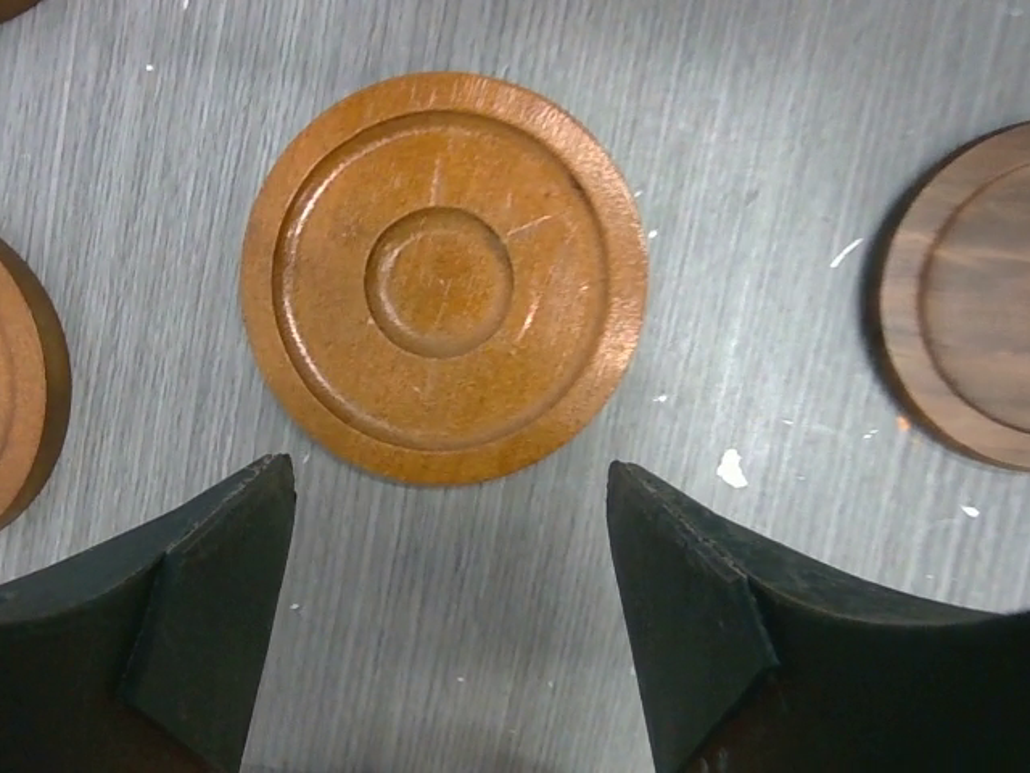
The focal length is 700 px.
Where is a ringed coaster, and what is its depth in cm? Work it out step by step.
Location: (444, 277)
Edge pixels: (352, 460), (535, 95)
Span in pixels = sqrt((535 - 352)^2 + (460 - 95)^2) = 408 px
Physical span ≈ 10.9 cm
Depth = focal length * physical span / span in pixels = 700 * 10.9 / 408 = 18.7 cm
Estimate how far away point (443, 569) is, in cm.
20.0
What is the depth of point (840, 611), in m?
0.069
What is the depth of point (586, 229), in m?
0.182
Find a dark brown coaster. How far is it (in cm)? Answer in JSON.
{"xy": [1024, 290], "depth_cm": 17.5}
